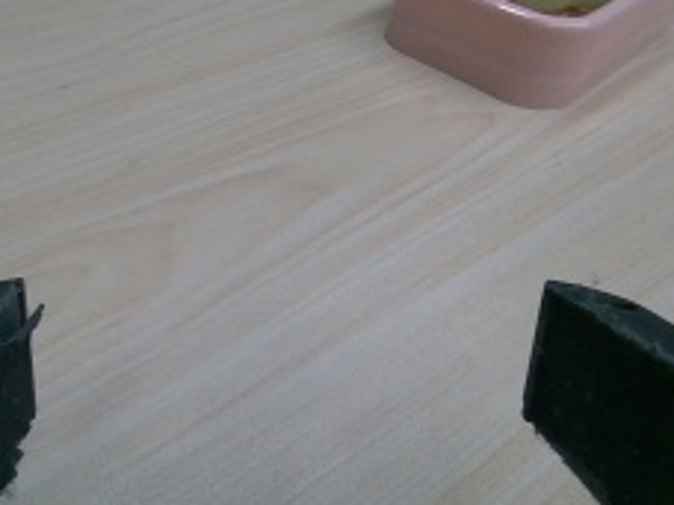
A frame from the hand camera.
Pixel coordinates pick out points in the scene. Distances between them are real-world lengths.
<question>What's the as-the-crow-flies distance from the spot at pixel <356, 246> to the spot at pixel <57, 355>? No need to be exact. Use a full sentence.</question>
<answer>The spot at pixel <57, 355> lies at a distance from the spot at pixel <356, 246> of about 95 mm.</answer>
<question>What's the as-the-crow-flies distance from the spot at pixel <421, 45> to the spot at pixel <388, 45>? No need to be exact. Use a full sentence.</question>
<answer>The spot at pixel <388, 45> lies at a distance from the spot at pixel <421, 45> of about 17 mm.</answer>
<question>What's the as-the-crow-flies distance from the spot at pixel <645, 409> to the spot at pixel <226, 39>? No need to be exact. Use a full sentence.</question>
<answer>The spot at pixel <226, 39> lies at a distance from the spot at pixel <645, 409> of about 245 mm.</answer>
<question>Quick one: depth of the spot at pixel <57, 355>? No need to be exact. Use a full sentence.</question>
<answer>As far as I can tell, the spot at pixel <57, 355> is 161 mm from the camera.</answer>
